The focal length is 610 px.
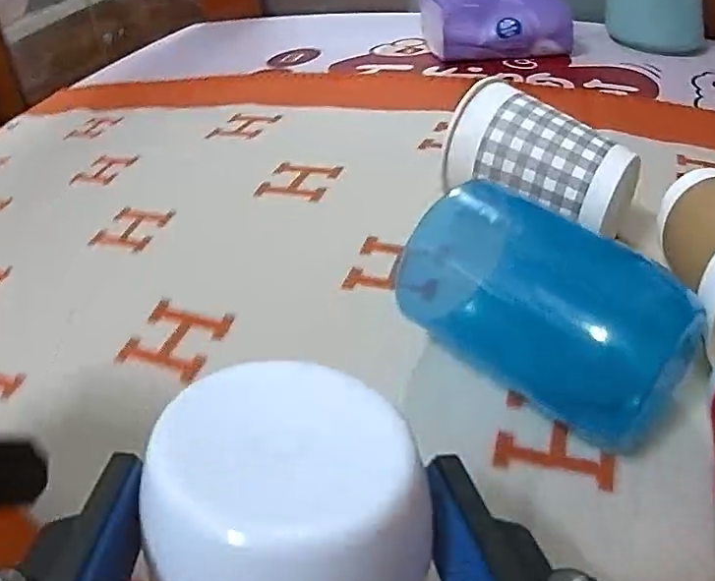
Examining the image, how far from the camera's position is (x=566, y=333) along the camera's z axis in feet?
0.613

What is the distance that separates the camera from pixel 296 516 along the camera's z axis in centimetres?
8.7

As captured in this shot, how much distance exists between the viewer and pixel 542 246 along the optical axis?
0.660 ft

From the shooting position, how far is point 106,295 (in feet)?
0.992

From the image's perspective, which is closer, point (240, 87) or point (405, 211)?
point (405, 211)

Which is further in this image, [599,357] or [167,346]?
[167,346]

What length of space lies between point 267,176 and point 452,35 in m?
0.256

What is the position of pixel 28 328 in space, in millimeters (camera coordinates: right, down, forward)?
(-176, 20, 288)

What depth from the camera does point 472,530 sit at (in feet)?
0.303

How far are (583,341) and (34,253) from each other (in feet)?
1.077

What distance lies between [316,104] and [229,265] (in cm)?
22.1

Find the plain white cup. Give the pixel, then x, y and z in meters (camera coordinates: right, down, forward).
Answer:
(282, 578), at (-0.010, 0.043, 0.082)

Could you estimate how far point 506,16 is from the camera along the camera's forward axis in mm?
512

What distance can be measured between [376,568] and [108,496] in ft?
0.159

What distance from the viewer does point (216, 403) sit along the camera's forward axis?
109 mm

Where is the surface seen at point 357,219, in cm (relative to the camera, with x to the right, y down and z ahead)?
(0.0, -3.9, 33.3)

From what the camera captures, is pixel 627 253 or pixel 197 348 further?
pixel 197 348

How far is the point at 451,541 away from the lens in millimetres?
98
